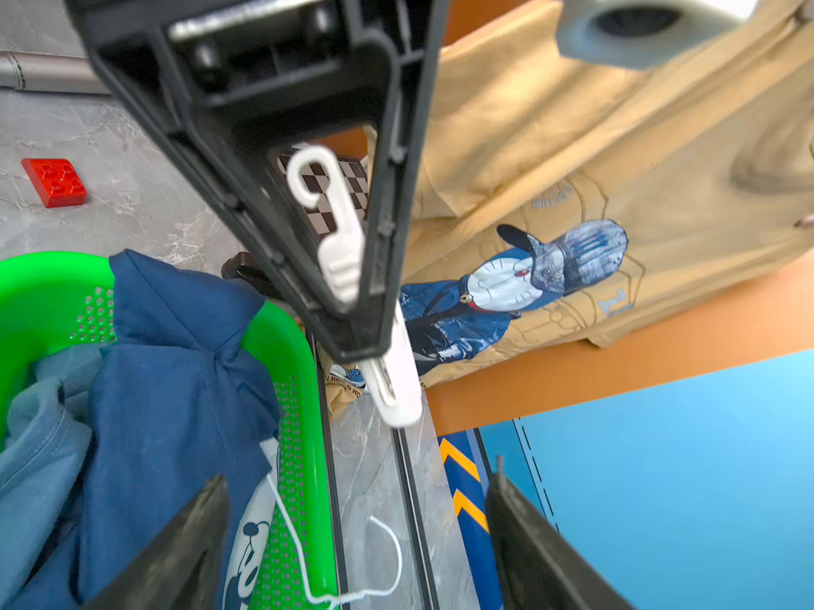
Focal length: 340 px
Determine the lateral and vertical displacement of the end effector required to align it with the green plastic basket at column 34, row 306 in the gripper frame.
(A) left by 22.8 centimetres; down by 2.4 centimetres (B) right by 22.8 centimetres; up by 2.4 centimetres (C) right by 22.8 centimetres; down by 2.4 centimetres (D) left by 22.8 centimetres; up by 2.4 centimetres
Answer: (A)
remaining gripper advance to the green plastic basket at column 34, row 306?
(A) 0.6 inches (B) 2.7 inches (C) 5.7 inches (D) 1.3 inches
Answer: (C)
